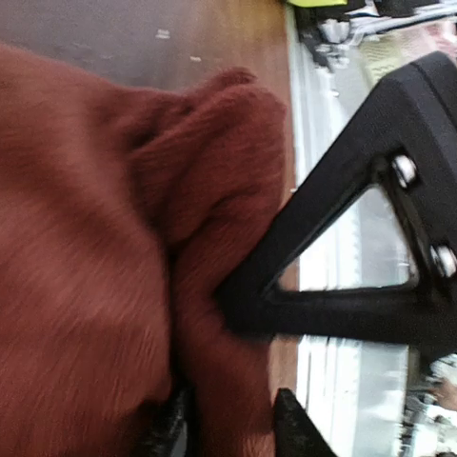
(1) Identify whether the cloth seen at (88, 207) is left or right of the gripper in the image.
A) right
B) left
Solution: B) left
